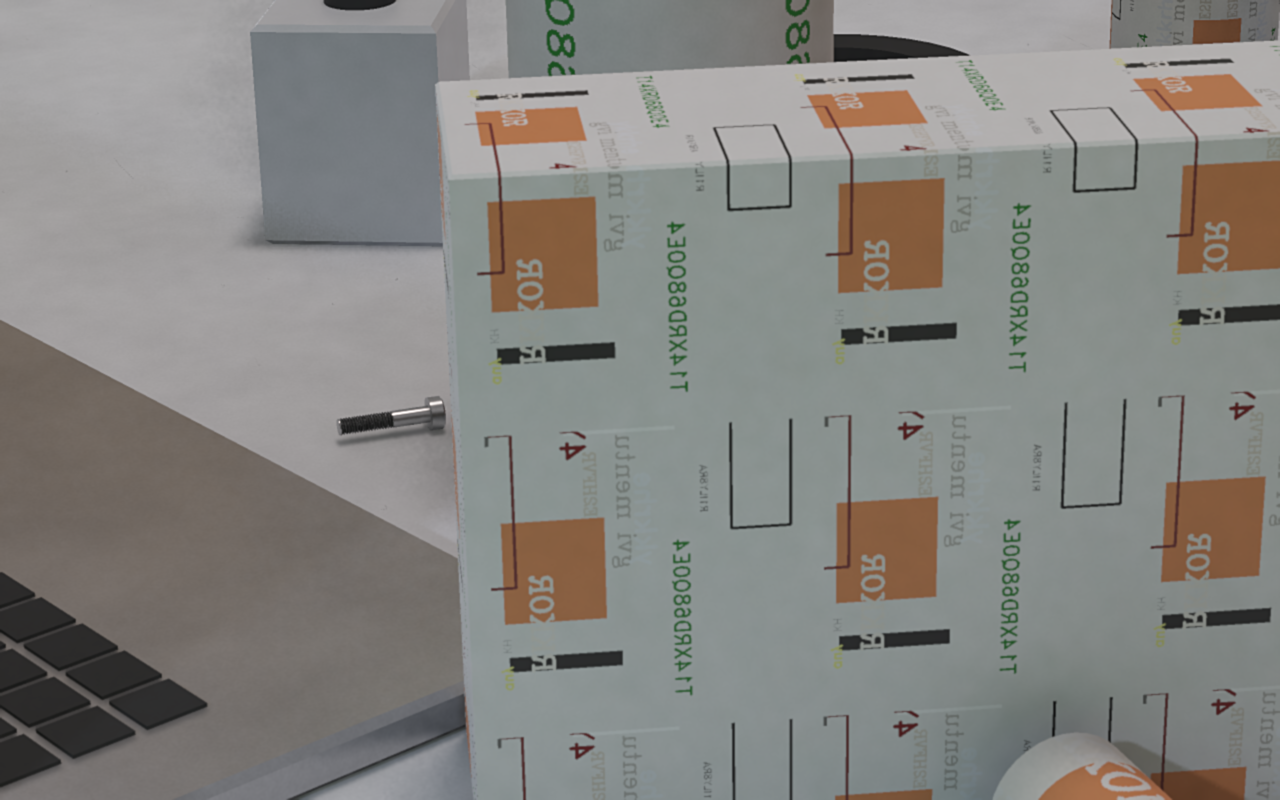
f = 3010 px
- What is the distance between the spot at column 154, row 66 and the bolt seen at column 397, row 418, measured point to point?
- Approximately 0.394 m.
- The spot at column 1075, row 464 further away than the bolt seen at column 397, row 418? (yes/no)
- No.
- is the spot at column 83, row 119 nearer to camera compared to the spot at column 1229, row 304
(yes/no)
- No.
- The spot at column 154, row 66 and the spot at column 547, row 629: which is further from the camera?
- The spot at column 154, row 66.
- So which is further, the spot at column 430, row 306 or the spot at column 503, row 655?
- The spot at column 430, row 306.
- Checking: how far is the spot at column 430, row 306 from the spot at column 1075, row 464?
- Approximately 0.370 m.
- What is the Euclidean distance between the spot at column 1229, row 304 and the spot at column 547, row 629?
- Approximately 0.152 m.
